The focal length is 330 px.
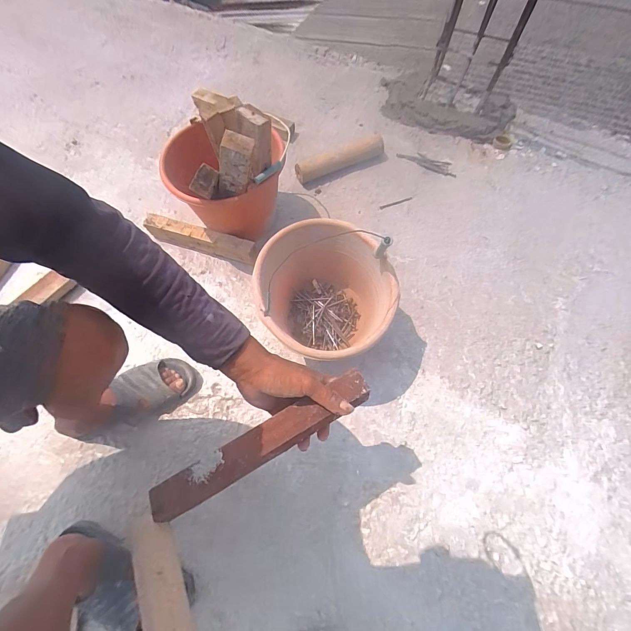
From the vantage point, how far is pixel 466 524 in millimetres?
648

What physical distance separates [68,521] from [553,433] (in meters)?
1.00

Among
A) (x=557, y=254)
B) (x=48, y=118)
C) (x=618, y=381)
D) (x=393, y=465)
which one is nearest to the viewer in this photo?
(x=393, y=465)

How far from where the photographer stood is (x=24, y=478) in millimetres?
696

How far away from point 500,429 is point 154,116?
5.065 feet

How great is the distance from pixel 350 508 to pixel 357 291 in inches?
18.72

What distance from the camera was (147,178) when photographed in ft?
3.71

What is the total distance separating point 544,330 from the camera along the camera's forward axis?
798 mm

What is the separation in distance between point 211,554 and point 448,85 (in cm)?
160.7

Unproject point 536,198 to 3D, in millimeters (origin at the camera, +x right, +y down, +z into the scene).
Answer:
(675, -358, 1017)

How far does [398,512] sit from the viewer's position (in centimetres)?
65.3

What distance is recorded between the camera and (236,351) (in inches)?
14.96

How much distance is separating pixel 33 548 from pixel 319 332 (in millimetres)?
708

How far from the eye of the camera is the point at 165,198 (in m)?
1.04

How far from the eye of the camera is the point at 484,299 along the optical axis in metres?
0.83

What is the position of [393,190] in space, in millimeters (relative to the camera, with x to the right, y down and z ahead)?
(238, -380, 1014)

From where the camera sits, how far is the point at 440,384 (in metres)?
0.76

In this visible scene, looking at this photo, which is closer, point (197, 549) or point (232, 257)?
point (197, 549)

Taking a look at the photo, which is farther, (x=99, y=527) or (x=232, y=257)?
(x=232, y=257)

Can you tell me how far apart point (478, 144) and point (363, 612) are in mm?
1294

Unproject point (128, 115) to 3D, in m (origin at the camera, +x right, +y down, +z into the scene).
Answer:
(-0.722, -0.772, 1.284)

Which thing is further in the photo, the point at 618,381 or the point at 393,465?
the point at 618,381

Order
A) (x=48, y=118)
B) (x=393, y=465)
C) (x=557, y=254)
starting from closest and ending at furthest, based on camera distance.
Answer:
(x=393, y=465) < (x=557, y=254) < (x=48, y=118)
